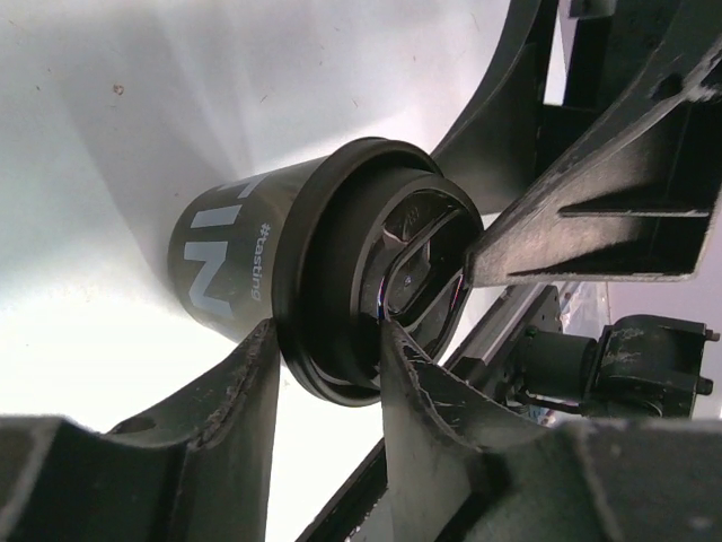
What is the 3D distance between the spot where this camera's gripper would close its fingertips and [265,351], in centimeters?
3.4

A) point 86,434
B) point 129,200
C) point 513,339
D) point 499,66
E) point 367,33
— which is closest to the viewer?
point 86,434

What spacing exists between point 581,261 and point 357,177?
0.09 m

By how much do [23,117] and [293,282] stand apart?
0.388 feet

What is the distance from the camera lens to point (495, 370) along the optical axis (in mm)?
438

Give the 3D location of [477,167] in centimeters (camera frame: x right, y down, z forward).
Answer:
(5.2, -4.7, 22.2)

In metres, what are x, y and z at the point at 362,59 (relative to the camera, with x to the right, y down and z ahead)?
(0.001, -0.130, 0.297)

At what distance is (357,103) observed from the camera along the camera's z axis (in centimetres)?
29.5

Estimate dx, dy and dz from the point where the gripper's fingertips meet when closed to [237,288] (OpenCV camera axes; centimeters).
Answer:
(-3.2, -1.3, 1.1)

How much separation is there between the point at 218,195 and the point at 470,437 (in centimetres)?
15.4

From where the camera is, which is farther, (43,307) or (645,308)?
(645,308)

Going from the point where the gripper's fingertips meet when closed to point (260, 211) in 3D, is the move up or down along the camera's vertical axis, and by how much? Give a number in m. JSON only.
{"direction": "up", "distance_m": 0.038}

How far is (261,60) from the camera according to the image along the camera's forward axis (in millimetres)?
239

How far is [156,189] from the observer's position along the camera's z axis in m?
0.20

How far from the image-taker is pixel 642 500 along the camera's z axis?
31 mm

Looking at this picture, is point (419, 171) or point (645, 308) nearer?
point (419, 171)

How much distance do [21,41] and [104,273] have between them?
0.09 m

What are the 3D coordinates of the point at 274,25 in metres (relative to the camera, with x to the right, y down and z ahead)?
(-0.044, -0.125, 0.244)

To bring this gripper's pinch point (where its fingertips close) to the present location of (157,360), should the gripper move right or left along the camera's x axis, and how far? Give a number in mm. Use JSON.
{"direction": "left", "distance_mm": 78}

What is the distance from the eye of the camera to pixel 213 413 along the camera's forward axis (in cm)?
7.7

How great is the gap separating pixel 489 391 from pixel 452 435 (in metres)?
0.39

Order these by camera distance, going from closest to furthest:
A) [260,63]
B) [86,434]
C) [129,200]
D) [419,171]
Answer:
1. [86,434]
2. [419,171]
3. [129,200]
4. [260,63]

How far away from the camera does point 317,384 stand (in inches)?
5.56

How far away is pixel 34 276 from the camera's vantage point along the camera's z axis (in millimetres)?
166

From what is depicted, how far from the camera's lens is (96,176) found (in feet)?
0.59

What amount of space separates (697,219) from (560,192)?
52 millimetres

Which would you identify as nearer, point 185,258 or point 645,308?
point 185,258
